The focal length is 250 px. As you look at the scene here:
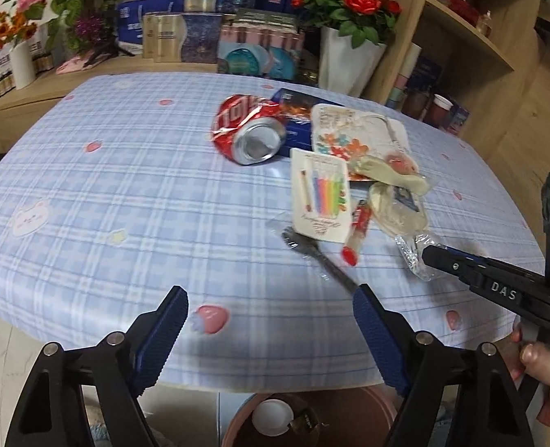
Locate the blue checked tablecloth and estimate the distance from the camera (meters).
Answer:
(107, 193), 0.231 meters

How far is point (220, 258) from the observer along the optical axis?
0.706 feet

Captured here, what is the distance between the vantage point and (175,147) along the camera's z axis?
0.30 m

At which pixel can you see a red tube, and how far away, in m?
[356,230], 0.249 m

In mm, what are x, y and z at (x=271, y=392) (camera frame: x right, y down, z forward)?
(-2, 134, 168)

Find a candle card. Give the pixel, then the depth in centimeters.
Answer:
[322,193], 26.0 centimeters

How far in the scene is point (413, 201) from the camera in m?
0.27

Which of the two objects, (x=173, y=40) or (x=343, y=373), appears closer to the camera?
(x=343, y=373)

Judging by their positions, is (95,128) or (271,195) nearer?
(271,195)

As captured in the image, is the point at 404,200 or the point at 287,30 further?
the point at 287,30

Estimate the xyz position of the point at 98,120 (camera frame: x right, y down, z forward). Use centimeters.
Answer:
(-29.3, -17.0, 31.6)

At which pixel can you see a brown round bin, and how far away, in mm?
[352, 410], 348 mm

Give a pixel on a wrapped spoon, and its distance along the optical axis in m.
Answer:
(301, 242), 0.239 m

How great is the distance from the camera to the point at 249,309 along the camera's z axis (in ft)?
0.62

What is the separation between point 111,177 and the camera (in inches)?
9.71

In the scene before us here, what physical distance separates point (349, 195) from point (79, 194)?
30.8 centimetres

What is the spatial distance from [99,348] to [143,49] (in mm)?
894

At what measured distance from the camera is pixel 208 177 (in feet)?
0.90

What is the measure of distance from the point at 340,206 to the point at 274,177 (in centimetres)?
8.6

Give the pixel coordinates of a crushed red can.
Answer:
[248,134]

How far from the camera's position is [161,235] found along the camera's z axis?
0.709ft

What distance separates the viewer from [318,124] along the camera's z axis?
0.30 metres

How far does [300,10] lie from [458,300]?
2.729 feet
